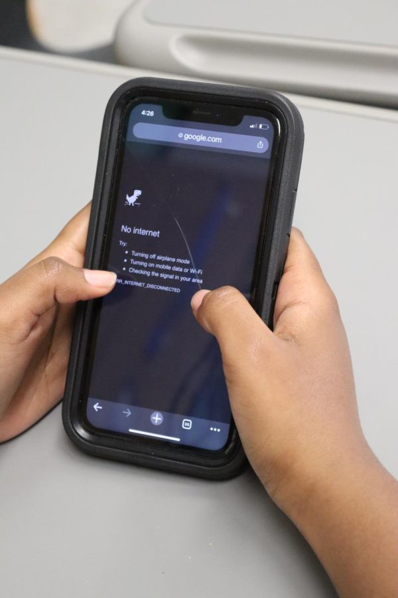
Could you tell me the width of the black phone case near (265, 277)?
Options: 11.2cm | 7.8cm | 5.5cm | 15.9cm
7.8cm

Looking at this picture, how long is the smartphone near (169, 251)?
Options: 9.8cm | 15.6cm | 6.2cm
15.6cm

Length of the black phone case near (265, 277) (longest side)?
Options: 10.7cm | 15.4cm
15.4cm

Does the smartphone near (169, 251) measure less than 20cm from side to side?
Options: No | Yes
Yes

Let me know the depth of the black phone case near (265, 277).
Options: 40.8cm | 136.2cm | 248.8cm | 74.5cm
40.8cm

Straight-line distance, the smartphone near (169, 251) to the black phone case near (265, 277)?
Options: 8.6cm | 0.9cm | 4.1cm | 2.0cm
4.1cm

